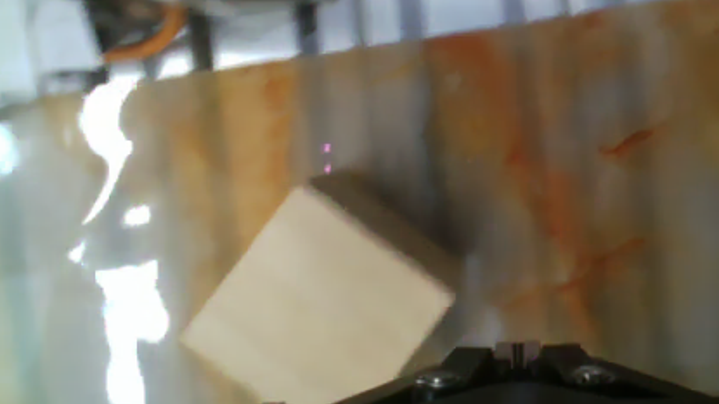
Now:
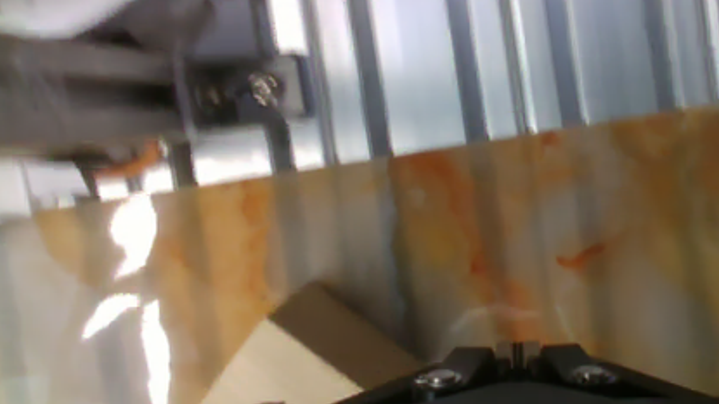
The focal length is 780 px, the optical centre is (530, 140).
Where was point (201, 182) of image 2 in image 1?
[220, 67]
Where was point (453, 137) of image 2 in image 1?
[488, 19]
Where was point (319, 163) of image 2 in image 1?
[347, 47]
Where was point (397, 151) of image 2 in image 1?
[431, 33]
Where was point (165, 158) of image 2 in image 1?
[183, 42]
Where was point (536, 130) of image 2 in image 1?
[578, 11]
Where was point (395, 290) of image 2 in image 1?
[429, 180]
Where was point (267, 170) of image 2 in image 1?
[292, 54]
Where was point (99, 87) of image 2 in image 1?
out of view
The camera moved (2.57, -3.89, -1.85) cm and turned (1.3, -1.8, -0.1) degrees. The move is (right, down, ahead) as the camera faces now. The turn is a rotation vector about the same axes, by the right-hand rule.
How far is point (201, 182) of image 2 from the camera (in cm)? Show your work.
Match in image 1: (220, 67)
Lens distortion: small
Corrected for the turn = (220, 67) rotated by (-1.3, 1.8, 0.1) degrees = (249, 85)
Shift in y = 85 − 182 = -97 px
Pixels from centre = 85 − 140 = -55 px
Depth = (focal length × move down − pixels from centre × move ahead) ÷ shift = (780 × (-3.89) − (-55) × (-1.85)) ÷ (-97) = (-3034.2 − 101.75) ÷ (-97) = -3135.95 ÷ (-97) = 32.3 cm
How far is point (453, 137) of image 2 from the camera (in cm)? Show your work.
Match in image 1: (488, 19)
Lens distortion: small
Corrected for the turn = (488, 19) rotated by (-1.3, 1.8, 0.1) degrees = (513, 37)
Shift in y = 37 − 137 = -100 px
Pixels from centre = 37 − 140 = -103 px
Depth = (focal length × move down − pixels from centre × move ahead) ÷ shift = (780 × (-3.89) − (-103) × (-1.85)) ÷ (-100) = (-3034.2 − 190.55) ÷ (-100) = -3224.75 ÷ (-100) = 32.2 cm
